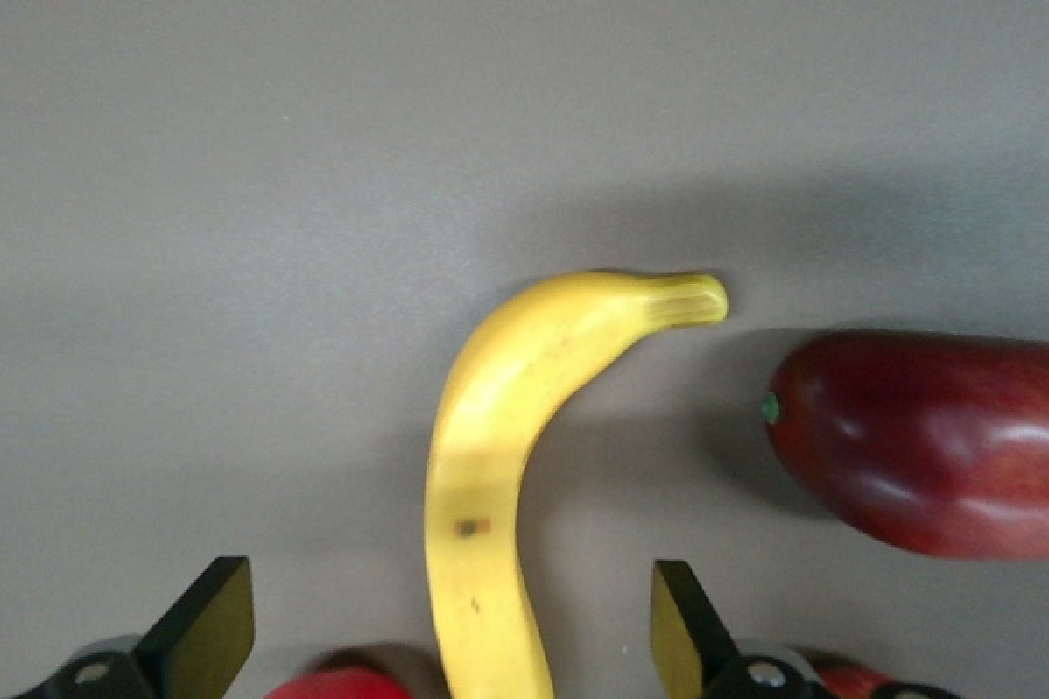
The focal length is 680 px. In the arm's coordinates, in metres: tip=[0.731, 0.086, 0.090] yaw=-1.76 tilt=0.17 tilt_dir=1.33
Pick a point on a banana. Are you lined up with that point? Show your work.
Banana: pixel (489, 524)
Going straight down, the gripper lands at: (492, 517)
Gap right in the image ≈ -0.001 m
Gap up in the image ≈ -0.002 m
Image right, in the arm's axes = (cos(yaw), sin(yaw)) = (cos(-1.76), sin(-1.76)) = (-0.188, -0.982)
Image up, in the arm's axes = (-sin(yaw), cos(yaw)) = (0.982, -0.188)
Move = gap right × image right + gap up × image up = -0.001 × (-0.188, -0.982) + (-0.002) × (0.982, -0.188) = (-0.002, 0.001) m
Target = tip + move = (0.731, 0.086) + (-0.002, 0.001) = (0.729, 0.087) m
Length of the move = √((-0.002)² + 0.001²) = 0.002 m
Lined up (within 0.02 m)? 0.002 < 0.02, so yes
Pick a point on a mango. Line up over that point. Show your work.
Mango: pixel (927, 445)
Going straight down, the gripper lands at: (492, 517)
Gap right in the image ≈ 0.120 m
Gap up in the image ≈ 0.031 m
Image right, in the arm's axes = (cos(yaw), sin(yaw)) = (cos(-1.76), sin(-1.76)) = (-0.188, -0.982)
Image up, in the arm's axes = (-sin(yaw), cos(yaw)) = (0.982, -0.188)
Move = gap right × image right + gap up × image up = 0.120 × (-0.188, -0.982) + 0.031 × (0.982, -0.188) = (0.008, -0.124) m
Target = tip + move = (0.731, 0.086) + (0.008, -0.124) = (0.739, -0.038) m
Length of the move = √(0.008² + (-0.124)²) = 0.124 m
Lined up before moving (within 0.02 m)? 0.124 ≥ 0.02, so no
